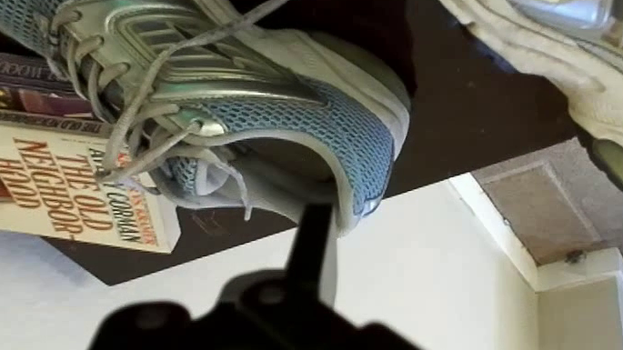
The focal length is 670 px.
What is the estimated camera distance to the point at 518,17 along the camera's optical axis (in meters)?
0.252

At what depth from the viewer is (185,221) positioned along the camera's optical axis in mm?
570

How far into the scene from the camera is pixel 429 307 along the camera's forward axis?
1296 mm

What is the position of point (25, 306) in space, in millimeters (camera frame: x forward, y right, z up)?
(659, -259, -120)

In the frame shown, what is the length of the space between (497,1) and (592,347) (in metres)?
1.558

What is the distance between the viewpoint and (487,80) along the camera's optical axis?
40.0 cm

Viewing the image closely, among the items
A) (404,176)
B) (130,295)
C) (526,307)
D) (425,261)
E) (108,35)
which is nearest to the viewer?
(108,35)

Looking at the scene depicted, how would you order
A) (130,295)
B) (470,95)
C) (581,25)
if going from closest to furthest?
(581,25)
(470,95)
(130,295)

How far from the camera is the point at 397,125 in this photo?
389 mm

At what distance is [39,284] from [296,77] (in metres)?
0.430

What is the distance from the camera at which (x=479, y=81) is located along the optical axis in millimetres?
403

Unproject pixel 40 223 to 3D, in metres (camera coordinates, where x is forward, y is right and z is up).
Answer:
(0.533, -0.201, -0.035)

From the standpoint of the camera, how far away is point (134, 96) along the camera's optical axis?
325mm

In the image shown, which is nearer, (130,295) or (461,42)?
(461,42)

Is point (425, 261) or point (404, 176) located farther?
point (425, 261)

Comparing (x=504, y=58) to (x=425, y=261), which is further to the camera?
(x=425, y=261)

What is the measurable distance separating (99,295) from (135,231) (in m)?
0.239

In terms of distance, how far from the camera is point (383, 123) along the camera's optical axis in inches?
14.86

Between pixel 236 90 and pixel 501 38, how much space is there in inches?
5.31

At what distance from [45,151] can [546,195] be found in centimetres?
130.8

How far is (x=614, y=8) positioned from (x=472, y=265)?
130.4 centimetres

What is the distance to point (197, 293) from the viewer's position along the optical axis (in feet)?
2.624

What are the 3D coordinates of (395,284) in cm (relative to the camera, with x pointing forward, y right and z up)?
(121.7, 15.5, -19.9)
